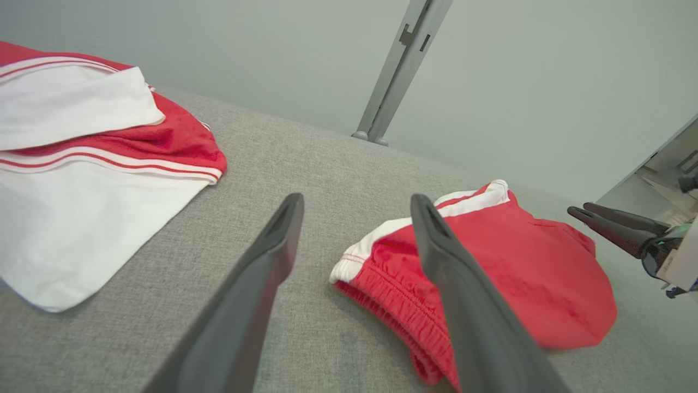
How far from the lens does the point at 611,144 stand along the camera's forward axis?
2.672ft

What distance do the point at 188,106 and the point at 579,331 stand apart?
430mm

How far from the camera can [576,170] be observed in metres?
0.873

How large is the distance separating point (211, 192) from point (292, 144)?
0.385 ft

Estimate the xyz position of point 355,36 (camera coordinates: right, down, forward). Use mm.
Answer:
(12, -312, 544)

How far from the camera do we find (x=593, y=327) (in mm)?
207

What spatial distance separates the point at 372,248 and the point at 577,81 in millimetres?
809

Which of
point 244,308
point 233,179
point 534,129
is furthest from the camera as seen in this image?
point 534,129

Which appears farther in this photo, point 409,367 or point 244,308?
point 409,367

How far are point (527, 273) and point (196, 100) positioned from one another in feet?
1.295

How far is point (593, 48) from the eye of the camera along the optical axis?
23.97 inches

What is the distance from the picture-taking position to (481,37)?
570 millimetres

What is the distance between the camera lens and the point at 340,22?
1.715 feet

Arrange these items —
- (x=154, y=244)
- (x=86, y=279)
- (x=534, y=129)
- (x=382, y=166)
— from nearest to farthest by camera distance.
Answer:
1. (x=86, y=279)
2. (x=154, y=244)
3. (x=382, y=166)
4. (x=534, y=129)

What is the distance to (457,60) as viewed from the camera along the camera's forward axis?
1.965 ft

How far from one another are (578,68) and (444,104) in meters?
0.344

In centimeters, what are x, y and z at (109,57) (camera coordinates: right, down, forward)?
(-48.5, -26.4, 51.0)

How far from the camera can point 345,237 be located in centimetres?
22.5

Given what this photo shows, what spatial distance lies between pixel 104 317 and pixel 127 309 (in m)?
0.010

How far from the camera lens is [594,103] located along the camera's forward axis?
0.710m

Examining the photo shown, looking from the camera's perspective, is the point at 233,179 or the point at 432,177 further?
the point at 432,177

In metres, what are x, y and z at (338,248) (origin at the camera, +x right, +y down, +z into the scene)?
(-0.009, 0.048, 0.213)

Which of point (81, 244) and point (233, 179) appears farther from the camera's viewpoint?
point (233, 179)
